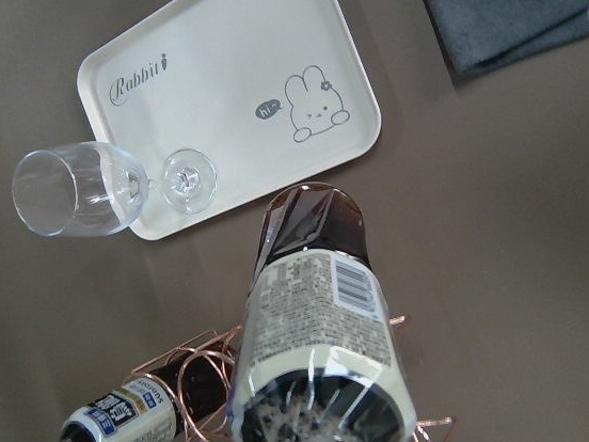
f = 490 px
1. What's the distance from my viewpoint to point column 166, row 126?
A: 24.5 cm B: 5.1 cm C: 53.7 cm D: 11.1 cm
C
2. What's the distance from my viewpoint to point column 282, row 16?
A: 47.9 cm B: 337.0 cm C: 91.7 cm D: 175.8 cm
A
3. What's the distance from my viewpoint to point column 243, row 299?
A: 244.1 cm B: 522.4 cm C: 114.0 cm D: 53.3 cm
D
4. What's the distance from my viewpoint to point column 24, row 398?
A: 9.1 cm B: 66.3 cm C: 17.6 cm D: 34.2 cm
B
